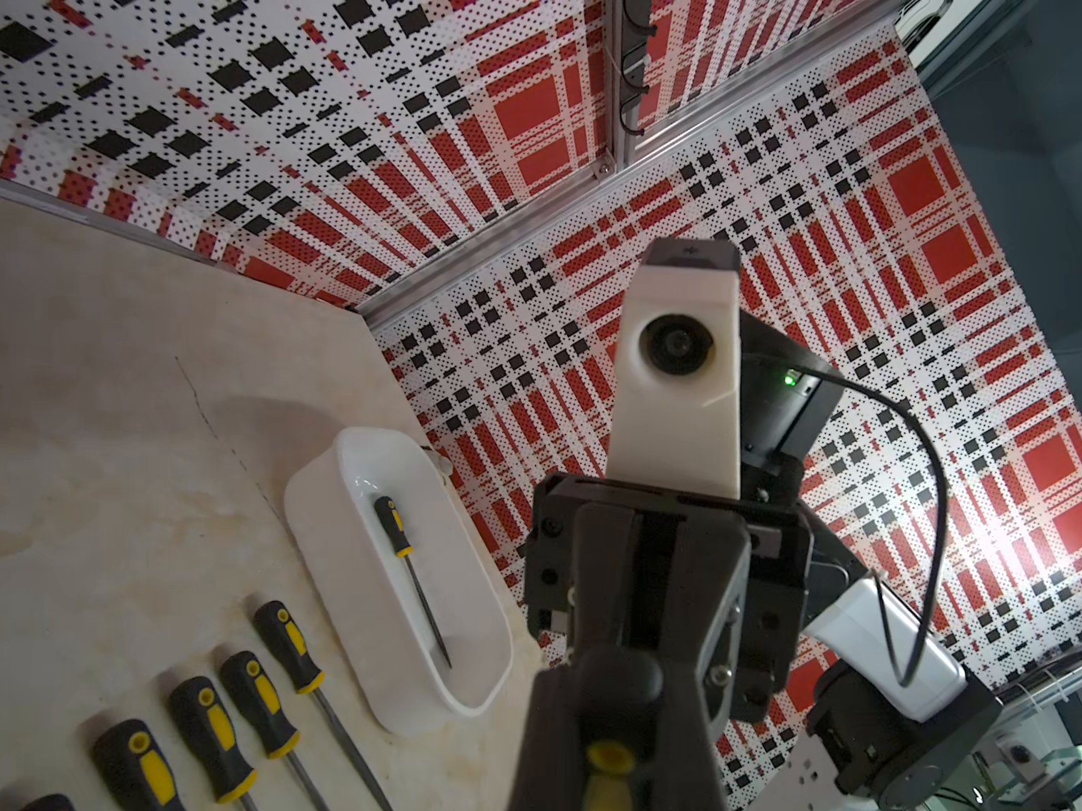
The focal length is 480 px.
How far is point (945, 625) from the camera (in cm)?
80.4
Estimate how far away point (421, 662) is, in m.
0.350
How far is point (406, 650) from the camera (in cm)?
35.3
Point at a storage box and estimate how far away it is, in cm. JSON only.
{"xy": [316, 518], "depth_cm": 37.3}
